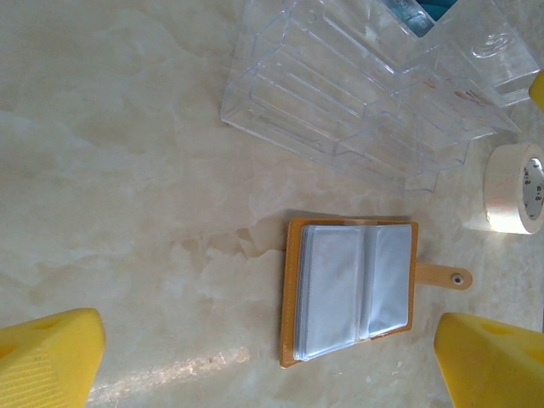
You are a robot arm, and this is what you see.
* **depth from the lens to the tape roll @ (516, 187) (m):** 0.391
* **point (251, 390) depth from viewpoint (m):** 0.223
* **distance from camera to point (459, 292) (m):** 0.388
